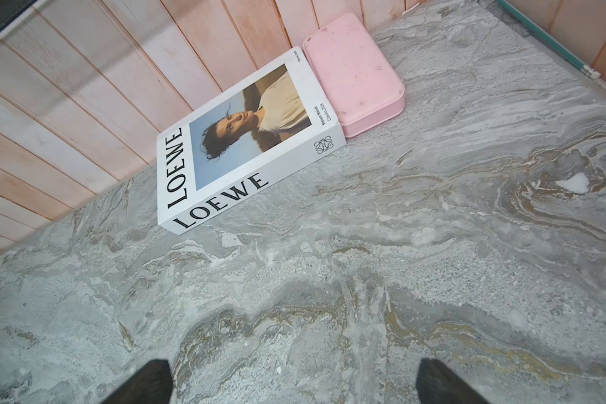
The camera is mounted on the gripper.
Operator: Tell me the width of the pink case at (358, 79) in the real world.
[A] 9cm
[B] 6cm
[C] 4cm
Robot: A
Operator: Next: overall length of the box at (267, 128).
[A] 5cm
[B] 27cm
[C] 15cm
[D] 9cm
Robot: B
